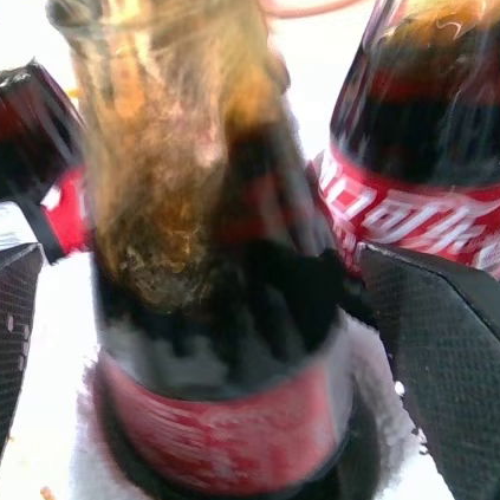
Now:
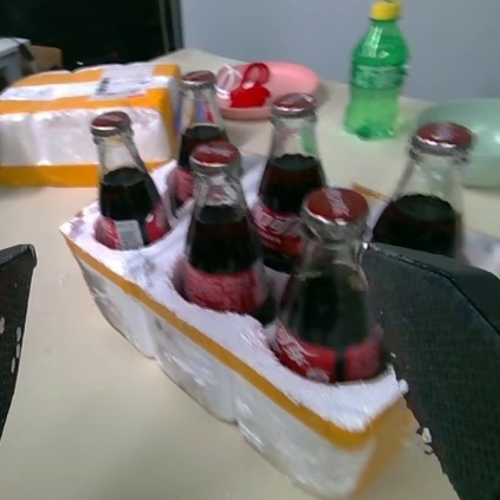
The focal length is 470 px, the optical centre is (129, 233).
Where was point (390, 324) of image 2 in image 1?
on the gripper
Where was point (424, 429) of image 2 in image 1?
on the gripper
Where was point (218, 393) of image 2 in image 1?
out of view
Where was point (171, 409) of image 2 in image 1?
out of view
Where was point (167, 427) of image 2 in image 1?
out of view
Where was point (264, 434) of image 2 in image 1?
out of view
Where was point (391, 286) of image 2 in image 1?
on the gripper
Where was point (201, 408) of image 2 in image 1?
out of view
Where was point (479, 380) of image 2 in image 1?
on the gripper
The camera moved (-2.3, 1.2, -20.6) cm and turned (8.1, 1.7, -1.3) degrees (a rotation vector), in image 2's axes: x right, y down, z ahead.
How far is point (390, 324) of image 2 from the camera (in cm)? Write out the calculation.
Same point in image 1: it moves with the camera, so can't triangulate
Depth ≈ 9.0 cm
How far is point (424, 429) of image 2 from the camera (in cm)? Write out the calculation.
Same point in image 1: it moves with the camera, so can't triangulate
Depth ≈ 7.8 cm
